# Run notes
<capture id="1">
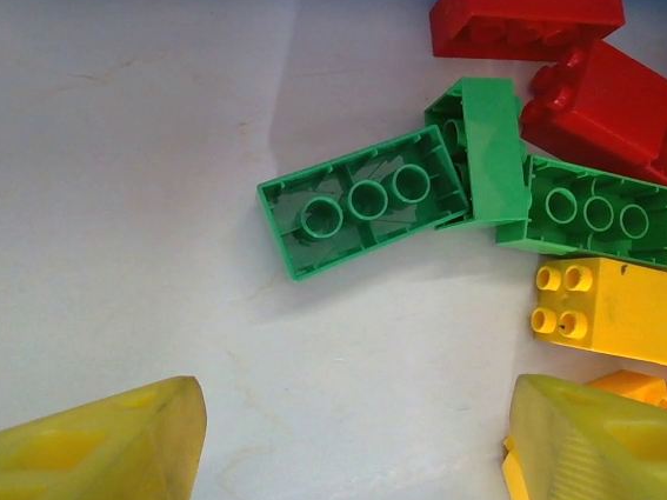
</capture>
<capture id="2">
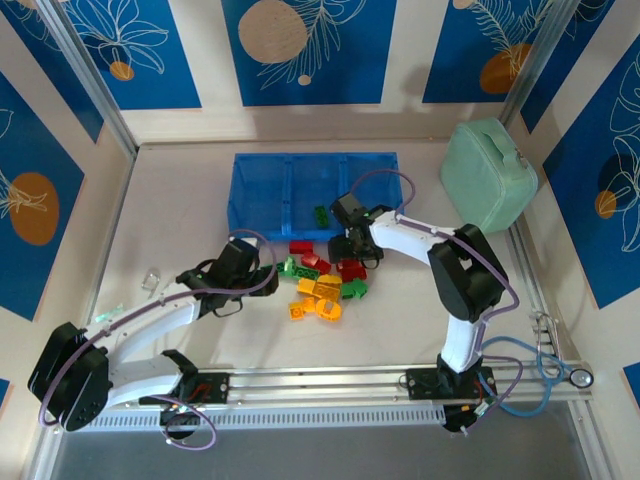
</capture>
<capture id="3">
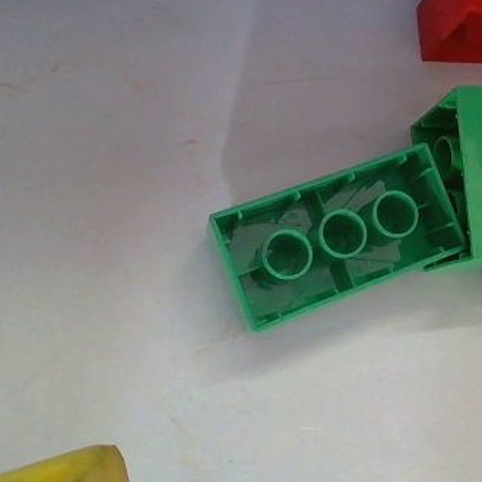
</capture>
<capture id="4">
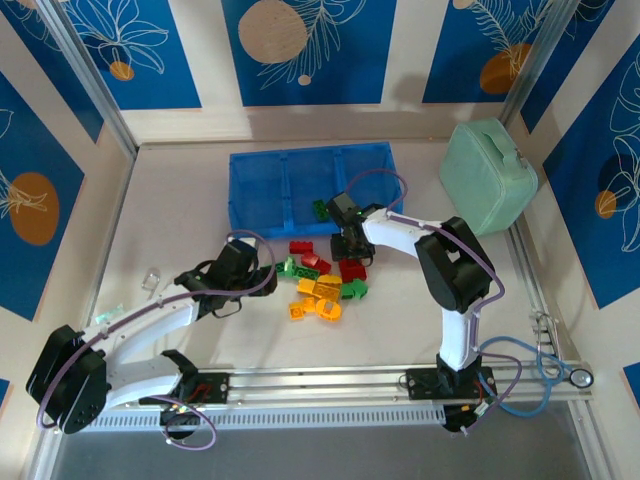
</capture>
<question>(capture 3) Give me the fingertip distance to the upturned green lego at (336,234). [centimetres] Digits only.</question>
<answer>7.7</answer>
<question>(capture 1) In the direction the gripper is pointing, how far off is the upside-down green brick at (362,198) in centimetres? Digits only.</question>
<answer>7.2</answer>
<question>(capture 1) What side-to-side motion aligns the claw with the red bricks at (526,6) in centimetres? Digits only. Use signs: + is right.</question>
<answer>+5.9</answer>
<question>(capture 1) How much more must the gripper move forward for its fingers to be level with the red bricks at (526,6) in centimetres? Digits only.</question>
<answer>10.8</answer>
